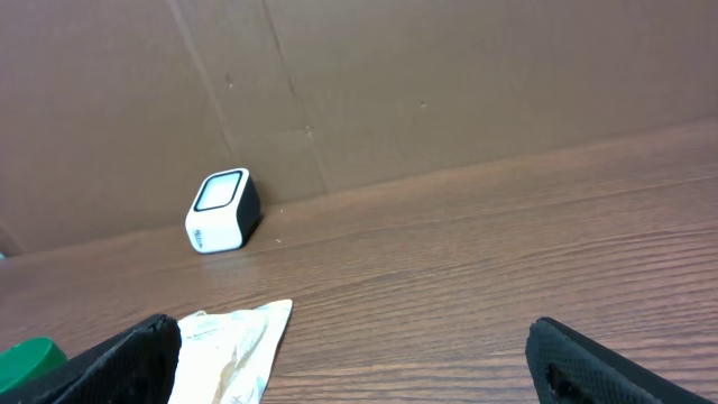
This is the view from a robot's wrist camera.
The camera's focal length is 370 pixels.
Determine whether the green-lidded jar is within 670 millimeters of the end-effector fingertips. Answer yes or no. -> Yes
